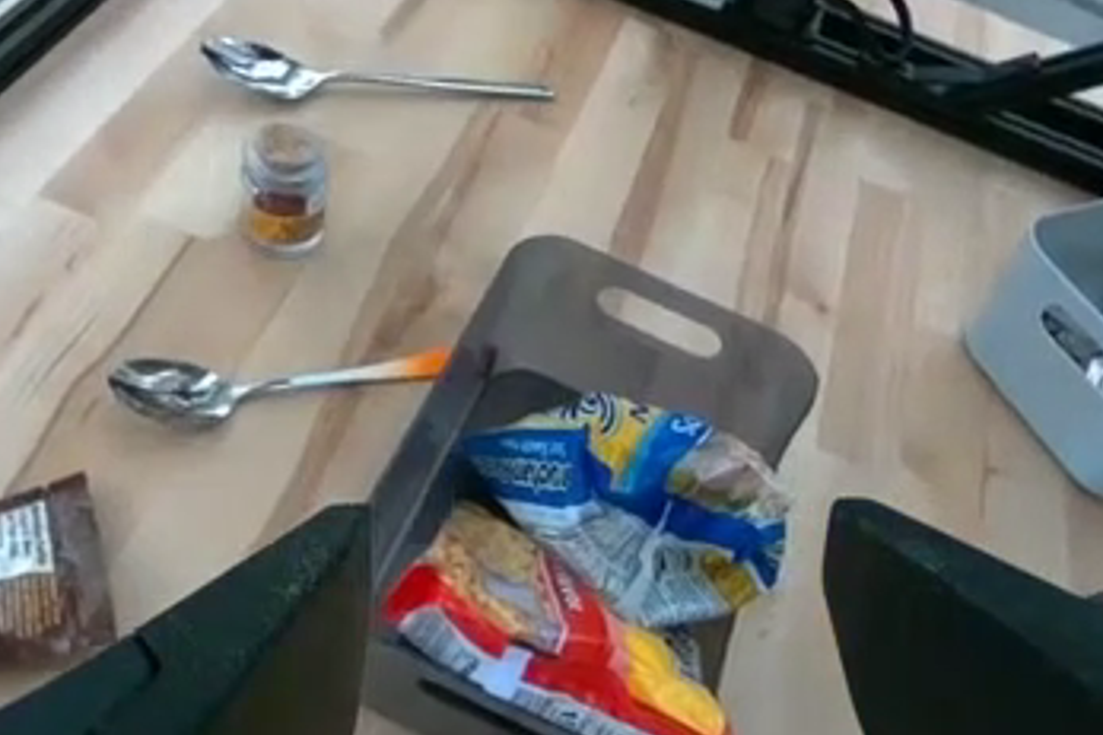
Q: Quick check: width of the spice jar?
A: Probably around 3.6cm.
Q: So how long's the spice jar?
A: I'd put the spice jar at 6.1cm.
